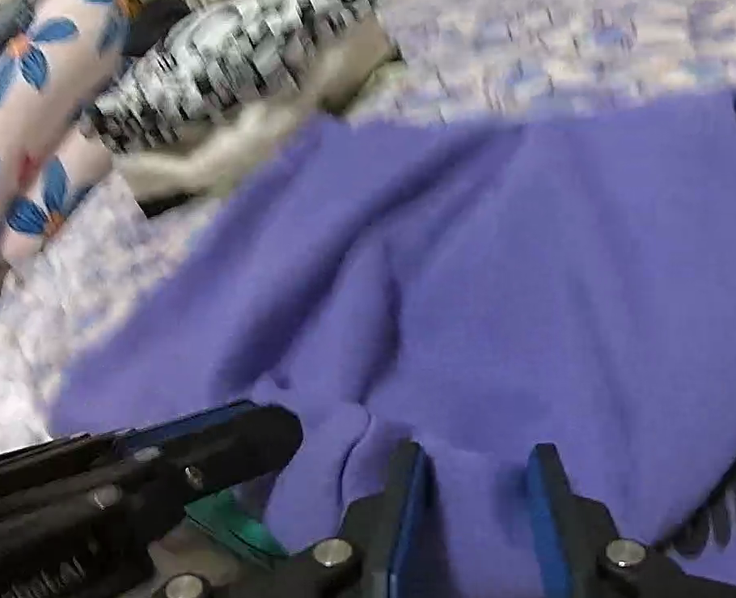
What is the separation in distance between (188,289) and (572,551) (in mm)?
278

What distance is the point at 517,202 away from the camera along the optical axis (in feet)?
0.665

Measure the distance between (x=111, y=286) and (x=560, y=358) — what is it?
0.464 metres

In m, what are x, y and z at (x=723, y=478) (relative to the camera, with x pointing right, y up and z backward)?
(0.098, -0.051, -0.106)

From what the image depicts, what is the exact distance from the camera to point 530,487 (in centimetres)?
10.1

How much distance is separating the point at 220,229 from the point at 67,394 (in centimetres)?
14.5

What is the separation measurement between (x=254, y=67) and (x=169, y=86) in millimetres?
122

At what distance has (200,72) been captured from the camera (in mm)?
475

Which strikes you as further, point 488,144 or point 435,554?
point 488,144

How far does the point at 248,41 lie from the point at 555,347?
1.326 ft

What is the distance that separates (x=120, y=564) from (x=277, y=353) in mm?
148

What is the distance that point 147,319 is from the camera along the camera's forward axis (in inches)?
11.55

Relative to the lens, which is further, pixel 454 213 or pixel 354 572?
pixel 454 213

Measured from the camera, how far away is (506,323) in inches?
6.83

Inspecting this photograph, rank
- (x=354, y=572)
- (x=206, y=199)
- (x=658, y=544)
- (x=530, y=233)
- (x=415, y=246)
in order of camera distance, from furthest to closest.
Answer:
(x=206, y=199)
(x=415, y=246)
(x=530, y=233)
(x=658, y=544)
(x=354, y=572)

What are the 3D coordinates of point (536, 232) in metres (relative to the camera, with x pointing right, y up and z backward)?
(0.066, 0.027, -0.188)

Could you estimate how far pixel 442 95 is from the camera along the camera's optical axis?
45.2 cm

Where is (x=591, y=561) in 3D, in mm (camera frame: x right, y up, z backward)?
(36, -45, -69)

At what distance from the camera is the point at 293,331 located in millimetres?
221

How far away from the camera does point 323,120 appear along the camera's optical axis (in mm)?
375

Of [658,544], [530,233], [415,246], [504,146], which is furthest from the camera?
[504,146]

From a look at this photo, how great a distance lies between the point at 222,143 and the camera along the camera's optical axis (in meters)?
0.461

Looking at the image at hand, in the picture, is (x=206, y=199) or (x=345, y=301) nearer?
(x=345, y=301)
